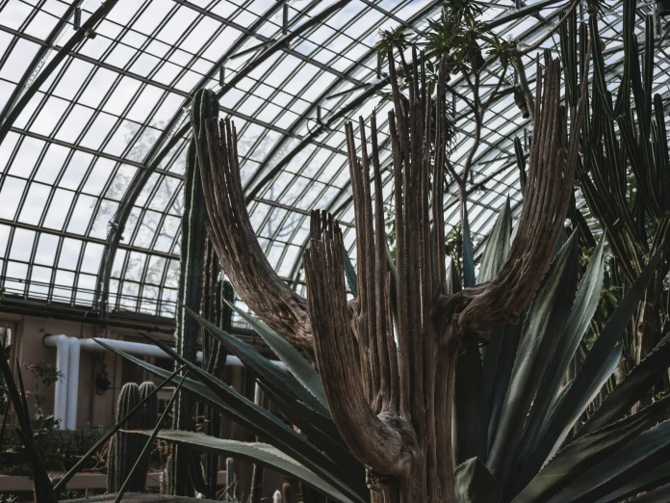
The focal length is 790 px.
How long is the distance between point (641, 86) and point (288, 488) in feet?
12.1

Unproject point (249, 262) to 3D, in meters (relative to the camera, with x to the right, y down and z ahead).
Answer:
(-0.23, 0.03, 2.11)

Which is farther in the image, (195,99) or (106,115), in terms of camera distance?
(106,115)

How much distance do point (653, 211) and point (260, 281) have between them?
2.58 meters

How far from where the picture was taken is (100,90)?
597 inches

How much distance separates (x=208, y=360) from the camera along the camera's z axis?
5.18 meters

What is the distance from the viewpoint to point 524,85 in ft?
14.8

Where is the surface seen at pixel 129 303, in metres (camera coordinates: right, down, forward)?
(-4.74, 1.19, 18.21)

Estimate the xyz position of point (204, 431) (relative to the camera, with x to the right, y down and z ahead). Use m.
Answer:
(-0.95, 1.31, 5.78)

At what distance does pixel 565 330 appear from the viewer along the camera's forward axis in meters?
2.38

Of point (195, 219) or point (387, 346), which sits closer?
point (387, 346)

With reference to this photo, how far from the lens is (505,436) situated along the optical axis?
2.14 m

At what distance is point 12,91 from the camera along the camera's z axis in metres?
14.3

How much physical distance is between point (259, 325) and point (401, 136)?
1.00 m

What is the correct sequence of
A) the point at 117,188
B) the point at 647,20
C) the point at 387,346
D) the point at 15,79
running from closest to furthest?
1. the point at 387,346
2. the point at 647,20
3. the point at 15,79
4. the point at 117,188

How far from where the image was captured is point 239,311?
244 cm

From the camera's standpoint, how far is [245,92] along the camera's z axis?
53.8 feet

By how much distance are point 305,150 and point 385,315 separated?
17.1m

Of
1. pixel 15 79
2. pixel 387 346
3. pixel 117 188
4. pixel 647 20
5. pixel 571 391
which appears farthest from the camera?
pixel 117 188

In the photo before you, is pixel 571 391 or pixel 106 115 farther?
pixel 106 115

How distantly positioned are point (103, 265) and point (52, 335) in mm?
2563

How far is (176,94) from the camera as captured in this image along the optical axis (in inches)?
624

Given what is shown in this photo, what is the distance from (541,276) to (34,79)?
13976mm
